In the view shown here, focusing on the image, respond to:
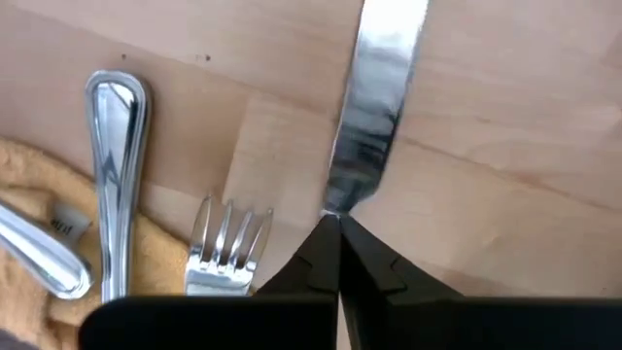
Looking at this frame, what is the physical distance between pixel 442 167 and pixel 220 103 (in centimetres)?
8.7

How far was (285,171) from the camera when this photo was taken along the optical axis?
12.1cm

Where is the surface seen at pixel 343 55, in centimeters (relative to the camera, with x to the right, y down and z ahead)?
(1.1, -3.9, 10.7)

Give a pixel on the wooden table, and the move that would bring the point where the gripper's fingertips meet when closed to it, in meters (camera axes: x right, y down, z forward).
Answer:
[505,175], offset (0.066, -0.017, 0.014)

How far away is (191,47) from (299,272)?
8.3 cm

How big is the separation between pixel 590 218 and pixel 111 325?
0.17m

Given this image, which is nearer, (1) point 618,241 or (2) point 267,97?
(2) point 267,97

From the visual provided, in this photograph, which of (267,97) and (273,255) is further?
(273,255)

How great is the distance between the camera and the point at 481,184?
12.4 centimetres

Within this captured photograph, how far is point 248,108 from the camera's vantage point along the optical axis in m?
0.11

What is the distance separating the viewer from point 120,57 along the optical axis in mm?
106

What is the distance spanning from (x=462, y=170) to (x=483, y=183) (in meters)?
0.01

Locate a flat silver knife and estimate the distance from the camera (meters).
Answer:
(374,97), 0.111 meters

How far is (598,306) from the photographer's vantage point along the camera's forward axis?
0.110ft

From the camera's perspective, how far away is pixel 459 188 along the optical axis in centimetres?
12.5

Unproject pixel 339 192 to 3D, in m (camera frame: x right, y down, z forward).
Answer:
(0.012, 0.008, 0.125)

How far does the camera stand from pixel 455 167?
0.12 meters

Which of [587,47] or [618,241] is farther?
[618,241]

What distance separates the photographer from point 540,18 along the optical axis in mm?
103
